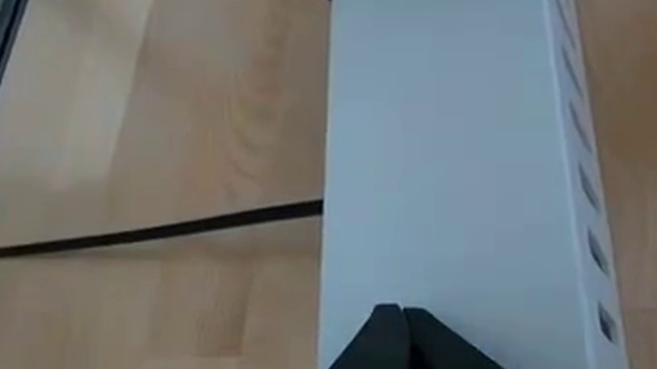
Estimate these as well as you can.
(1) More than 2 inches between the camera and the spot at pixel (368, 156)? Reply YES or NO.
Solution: YES
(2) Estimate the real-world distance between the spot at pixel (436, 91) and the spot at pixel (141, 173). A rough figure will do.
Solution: 6 inches or so.
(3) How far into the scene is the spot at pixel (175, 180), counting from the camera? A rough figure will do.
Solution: The camera is 9 inches from the spot at pixel (175, 180).
